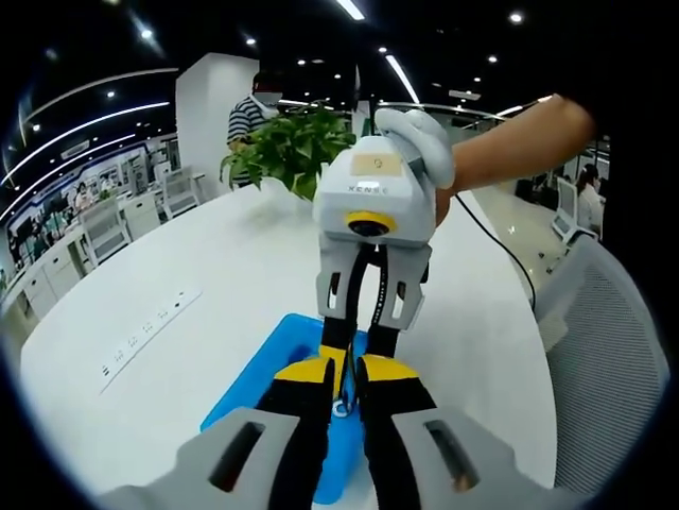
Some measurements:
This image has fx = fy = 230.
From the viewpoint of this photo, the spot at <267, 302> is 33.4 centimeters away.
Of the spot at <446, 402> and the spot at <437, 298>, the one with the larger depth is the spot at <437, 298>.
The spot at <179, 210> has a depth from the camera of 201.3 centimeters.
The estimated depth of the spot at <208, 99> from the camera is 202.5 centimeters.
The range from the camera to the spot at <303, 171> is 55.7 centimeters.
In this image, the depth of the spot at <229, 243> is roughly 51.7 centimeters.
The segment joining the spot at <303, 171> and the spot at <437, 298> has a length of 44.7 centimeters.
